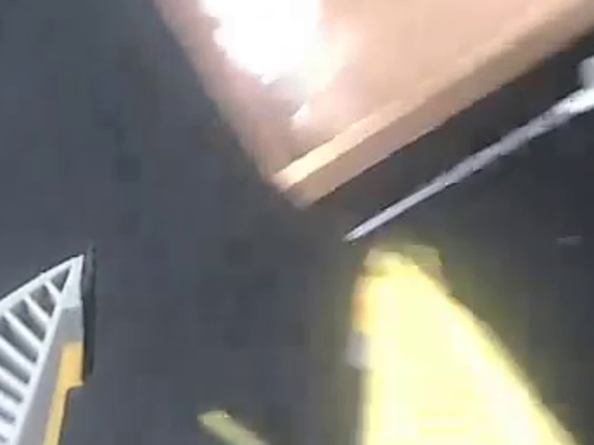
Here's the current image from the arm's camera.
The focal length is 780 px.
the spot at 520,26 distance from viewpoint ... 31.3 centimetres
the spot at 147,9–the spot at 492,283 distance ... 21.4 centimetres
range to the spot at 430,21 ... 35.3 centimetres
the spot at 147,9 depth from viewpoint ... 39.5 centimetres
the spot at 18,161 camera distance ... 39.5 centimetres
